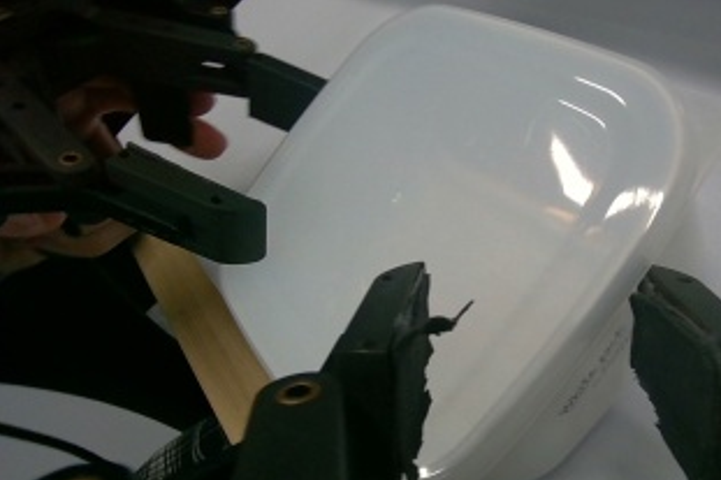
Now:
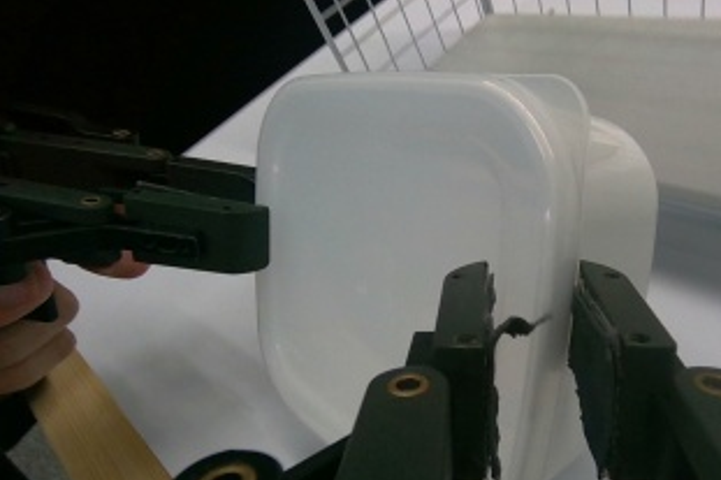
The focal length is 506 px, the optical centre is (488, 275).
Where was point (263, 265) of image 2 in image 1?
moved
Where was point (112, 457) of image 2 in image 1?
[196, 303]
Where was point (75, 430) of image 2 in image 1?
[166, 277]
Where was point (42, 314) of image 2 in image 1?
moved
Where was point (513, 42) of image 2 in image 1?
out of view
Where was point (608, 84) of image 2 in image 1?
out of view
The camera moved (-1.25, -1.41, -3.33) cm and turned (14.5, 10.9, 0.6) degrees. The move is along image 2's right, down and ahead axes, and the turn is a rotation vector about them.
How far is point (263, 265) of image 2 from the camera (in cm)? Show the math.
Match in image 1: it moved, so can't triangulate
Estimated depth ≈ 16.9 cm
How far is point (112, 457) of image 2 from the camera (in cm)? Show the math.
Match in image 1: (196, 303)
Lens distortion: small
Without the rotation = (196, 303) rotated by (-14.5, -10.9, -0.6) degrees = (29, 456)
Shift in x = 29 − 112 = -83 px
Pixels from centre = 29 − 488 = -459 px
Depth = (focal length × move right − pixels from centre × move ahead) ÷ shift = (506 × (-1.25) − (-459) × (-3.33)) ÷ (-83) = (-632.5 − 1528.47) ÷ (-83) = -2160.97 ÷ (-83) = 26.0 cm
